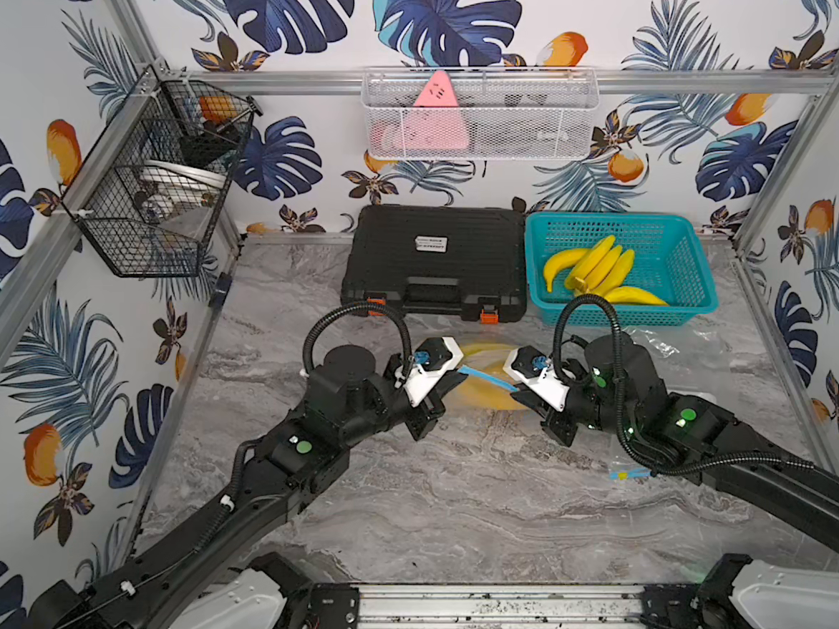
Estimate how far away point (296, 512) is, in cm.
55.6
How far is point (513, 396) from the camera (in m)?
0.77
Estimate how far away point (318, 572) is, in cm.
80.3
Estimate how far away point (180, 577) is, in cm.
44.9
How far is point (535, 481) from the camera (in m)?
0.89
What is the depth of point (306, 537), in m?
0.84
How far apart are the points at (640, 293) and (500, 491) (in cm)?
47.2
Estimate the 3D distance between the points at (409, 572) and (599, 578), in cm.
28.6
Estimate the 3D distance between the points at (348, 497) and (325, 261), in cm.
53.7
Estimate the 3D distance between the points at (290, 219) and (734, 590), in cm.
109.7
